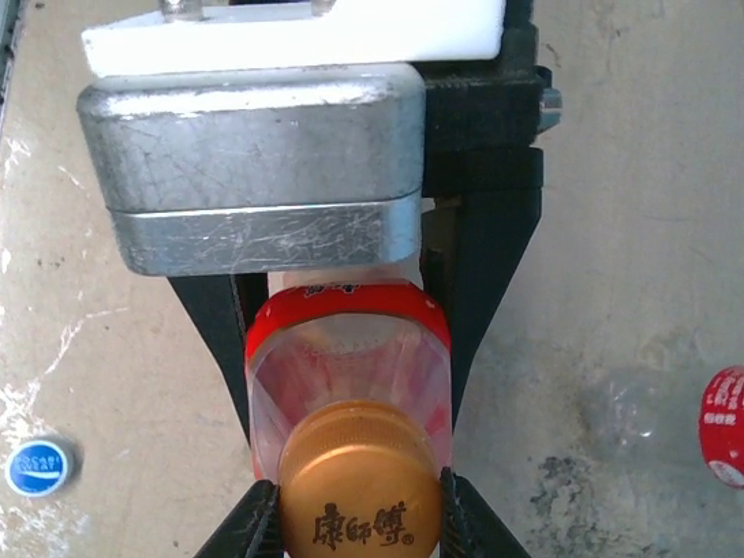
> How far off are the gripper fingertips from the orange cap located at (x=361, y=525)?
0.3 inches
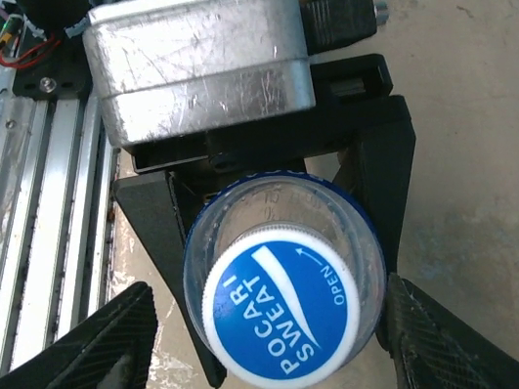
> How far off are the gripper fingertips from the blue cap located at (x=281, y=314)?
1.0 inches
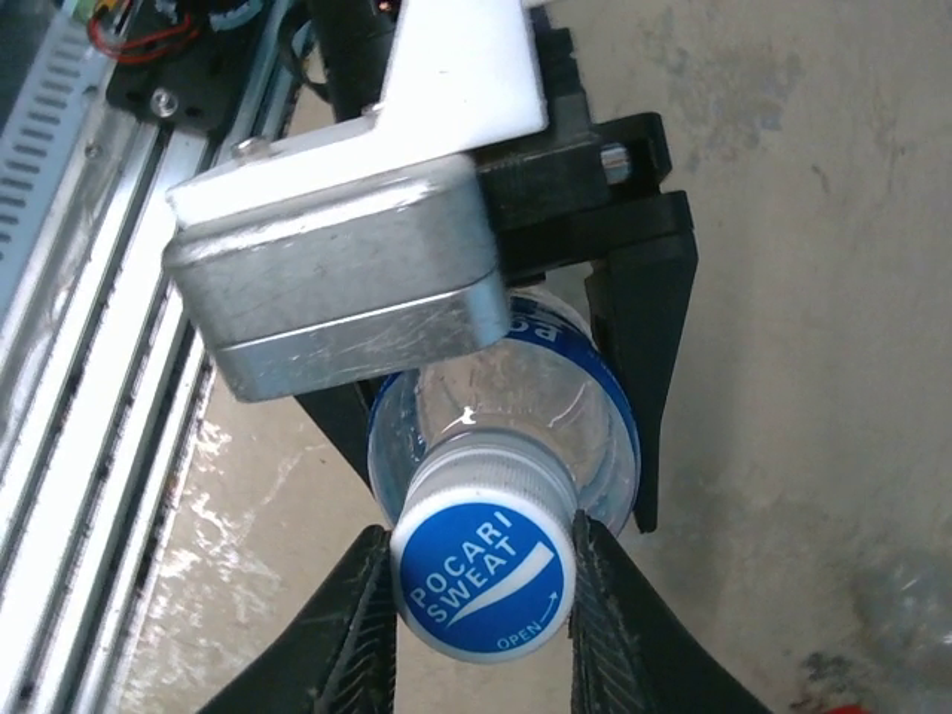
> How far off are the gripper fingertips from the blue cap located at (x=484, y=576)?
0.4 inches
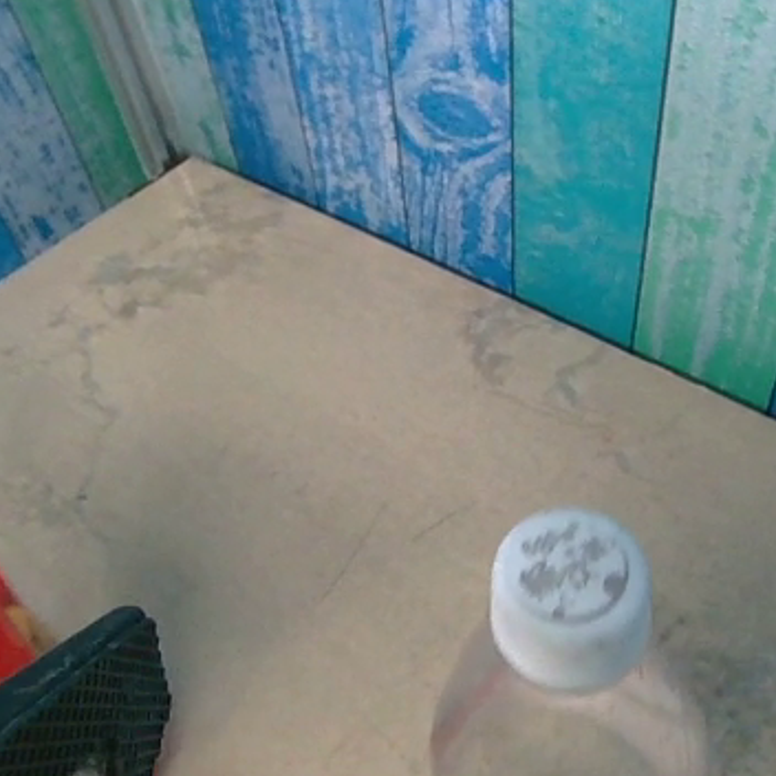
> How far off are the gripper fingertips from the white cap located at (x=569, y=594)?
2.5 inches
